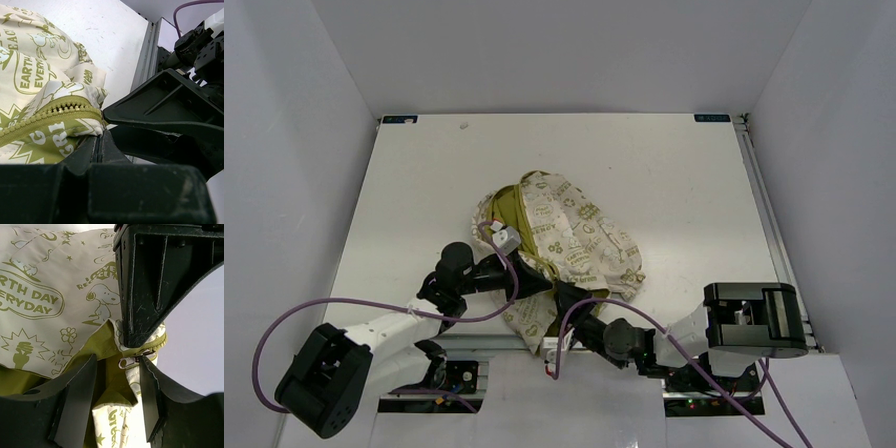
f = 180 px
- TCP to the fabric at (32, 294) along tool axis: 0.079 m
